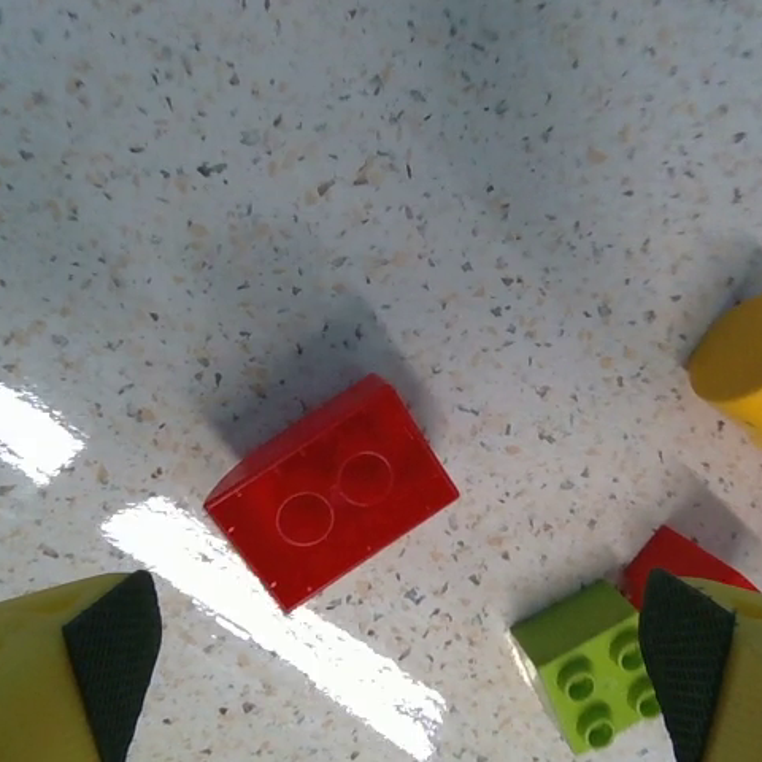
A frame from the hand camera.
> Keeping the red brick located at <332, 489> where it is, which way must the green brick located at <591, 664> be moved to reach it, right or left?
Left.
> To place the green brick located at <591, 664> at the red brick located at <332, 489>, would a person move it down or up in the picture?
Up.
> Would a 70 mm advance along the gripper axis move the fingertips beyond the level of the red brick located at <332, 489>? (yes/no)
Yes.
